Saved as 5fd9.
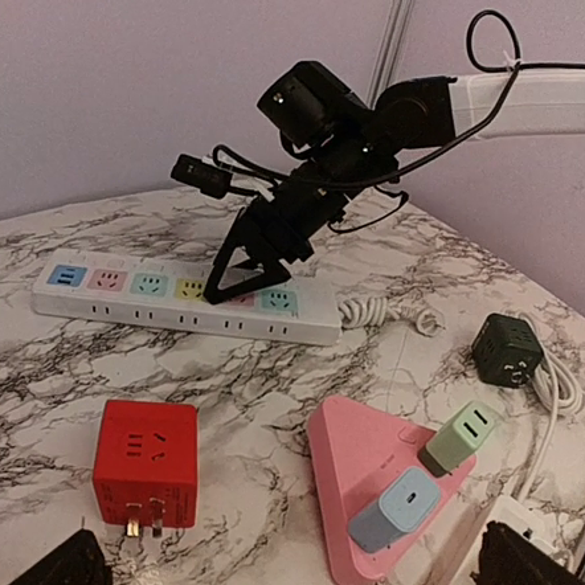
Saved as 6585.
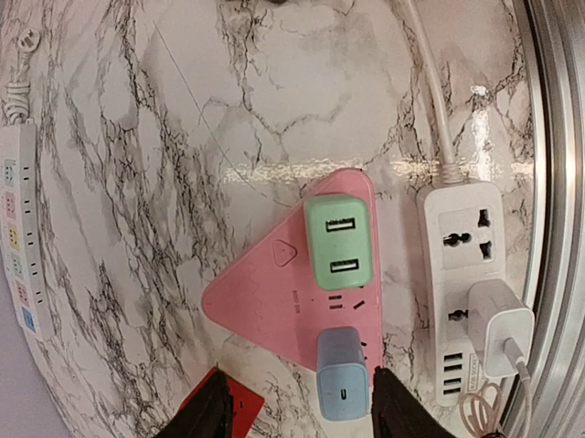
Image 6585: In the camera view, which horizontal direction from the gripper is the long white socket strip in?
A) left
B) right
B)
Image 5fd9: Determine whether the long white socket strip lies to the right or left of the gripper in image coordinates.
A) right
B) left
B)
